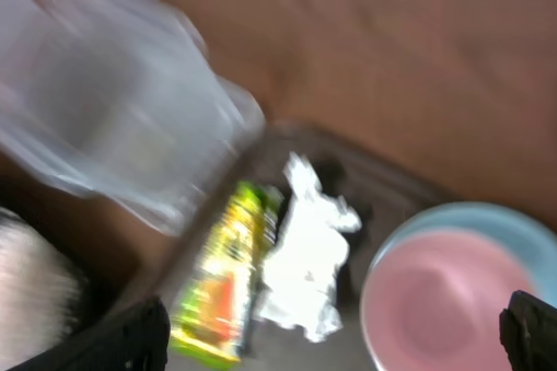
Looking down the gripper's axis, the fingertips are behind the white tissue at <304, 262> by 134 millimeters.
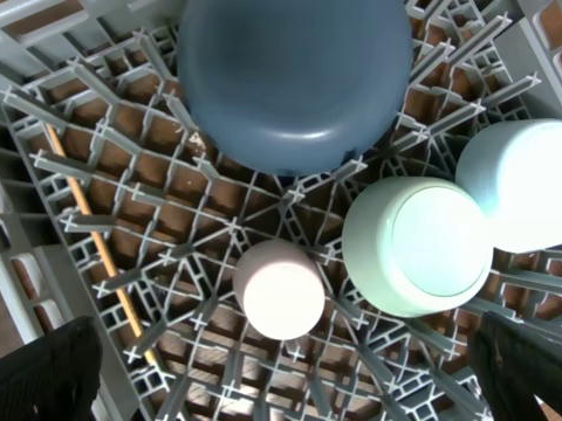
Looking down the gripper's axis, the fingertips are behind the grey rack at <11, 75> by 280 millimeters.
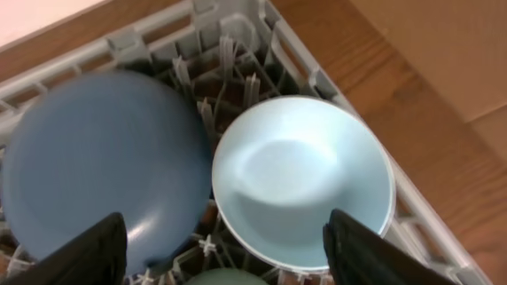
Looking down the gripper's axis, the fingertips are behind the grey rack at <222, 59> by 252 millimeters.
